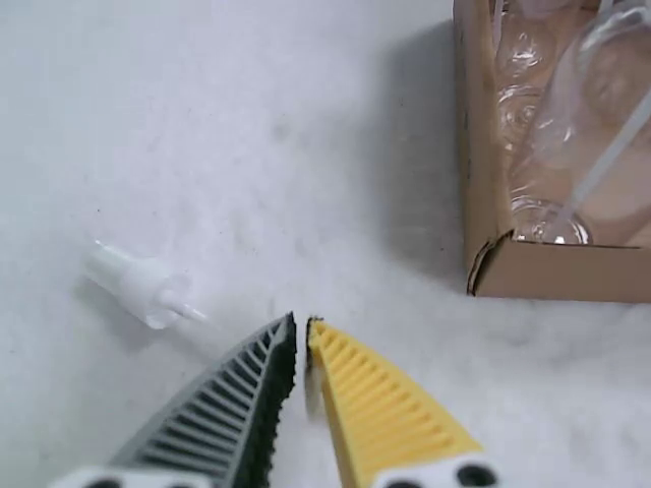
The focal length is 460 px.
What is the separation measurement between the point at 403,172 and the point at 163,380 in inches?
4.51

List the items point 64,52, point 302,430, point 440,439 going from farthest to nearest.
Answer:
1. point 64,52
2. point 302,430
3. point 440,439

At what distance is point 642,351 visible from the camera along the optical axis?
0.492 feet

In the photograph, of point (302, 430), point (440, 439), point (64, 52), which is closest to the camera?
point (440, 439)

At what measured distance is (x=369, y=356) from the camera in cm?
11.7

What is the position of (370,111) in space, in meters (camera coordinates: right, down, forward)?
(0.023, -0.053, 0.189)

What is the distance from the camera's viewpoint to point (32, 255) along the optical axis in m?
0.172

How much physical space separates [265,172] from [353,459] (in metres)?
0.118

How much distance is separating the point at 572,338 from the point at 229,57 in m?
0.172

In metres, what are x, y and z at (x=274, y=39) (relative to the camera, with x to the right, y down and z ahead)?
(-0.018, -0.088, 0.204)

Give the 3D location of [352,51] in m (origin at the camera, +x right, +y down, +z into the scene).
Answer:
(0.016, -0.082, 0.200)

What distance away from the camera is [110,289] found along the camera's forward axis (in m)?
0.161

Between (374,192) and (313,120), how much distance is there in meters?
0.040

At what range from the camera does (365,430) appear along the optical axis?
9.4 centimetres

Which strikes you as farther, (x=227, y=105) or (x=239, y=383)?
(x=227, y=105)

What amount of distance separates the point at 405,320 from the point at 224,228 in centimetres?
7.4

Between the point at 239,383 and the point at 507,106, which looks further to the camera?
the point at 507,106

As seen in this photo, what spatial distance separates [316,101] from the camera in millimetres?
191

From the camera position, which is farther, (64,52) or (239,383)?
(64,52)

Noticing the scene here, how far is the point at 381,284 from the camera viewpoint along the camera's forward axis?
0.163m

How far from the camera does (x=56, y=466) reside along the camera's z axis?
14.7cm

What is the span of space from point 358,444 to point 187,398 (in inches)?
1.46

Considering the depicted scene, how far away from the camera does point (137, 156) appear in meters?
0.185
